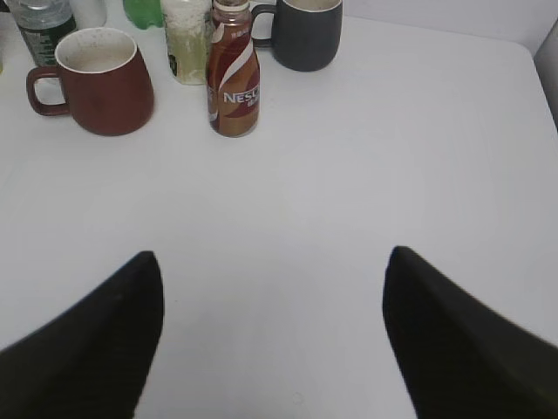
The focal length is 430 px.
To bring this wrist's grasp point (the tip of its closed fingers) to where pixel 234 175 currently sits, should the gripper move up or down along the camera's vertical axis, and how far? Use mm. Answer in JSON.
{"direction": "up", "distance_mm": 44}

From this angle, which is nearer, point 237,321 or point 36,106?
point 237,321

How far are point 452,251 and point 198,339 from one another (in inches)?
9.45

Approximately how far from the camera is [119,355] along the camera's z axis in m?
0.090

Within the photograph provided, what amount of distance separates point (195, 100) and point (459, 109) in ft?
1.039

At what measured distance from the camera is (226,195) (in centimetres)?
42.0

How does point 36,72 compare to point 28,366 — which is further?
point 36,72

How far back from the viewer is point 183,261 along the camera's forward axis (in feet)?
1.228

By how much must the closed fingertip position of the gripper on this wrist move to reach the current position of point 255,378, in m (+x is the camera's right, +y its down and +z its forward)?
(-0.018, 0.113, 0.201)

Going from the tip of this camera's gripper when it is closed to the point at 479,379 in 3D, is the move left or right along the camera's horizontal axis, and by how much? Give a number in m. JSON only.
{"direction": "right", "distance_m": 0.034}

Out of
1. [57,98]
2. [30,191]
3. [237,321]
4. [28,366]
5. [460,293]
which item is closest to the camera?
[28,366]

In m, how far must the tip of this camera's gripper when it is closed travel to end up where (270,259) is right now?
0.262

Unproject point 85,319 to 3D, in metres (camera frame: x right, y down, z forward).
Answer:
(-0.037, 0.024, 0.083)

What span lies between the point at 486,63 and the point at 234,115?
36.8 centimetres

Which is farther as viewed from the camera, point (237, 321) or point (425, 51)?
point (425, 51)

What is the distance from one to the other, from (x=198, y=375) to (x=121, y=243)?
135mm

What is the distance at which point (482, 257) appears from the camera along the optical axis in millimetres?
397

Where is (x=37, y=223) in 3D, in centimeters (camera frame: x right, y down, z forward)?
(-21.8, 2.7, 38.8)

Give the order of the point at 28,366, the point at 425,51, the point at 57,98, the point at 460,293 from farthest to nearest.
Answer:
1. the point at 425,51
2. the point at 57,98
3. the point at 460,293
4. the point at 28,366

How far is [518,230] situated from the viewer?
418 millimetres

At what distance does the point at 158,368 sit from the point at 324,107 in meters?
0.331

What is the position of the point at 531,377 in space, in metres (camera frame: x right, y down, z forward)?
(0.037, 0.027, 0.064)

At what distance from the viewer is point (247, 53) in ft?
1.323

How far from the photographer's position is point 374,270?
381 mm

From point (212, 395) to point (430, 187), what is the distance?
287 mm

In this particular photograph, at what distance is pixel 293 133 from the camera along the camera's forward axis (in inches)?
18.80

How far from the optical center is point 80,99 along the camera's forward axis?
41.4 centimetres
